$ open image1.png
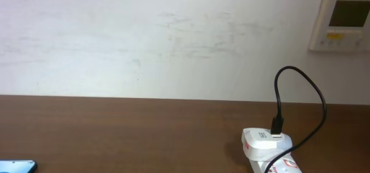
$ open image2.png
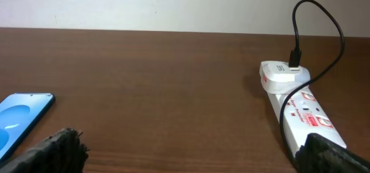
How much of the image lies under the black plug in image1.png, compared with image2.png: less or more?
Less.
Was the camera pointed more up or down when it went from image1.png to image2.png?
Down.
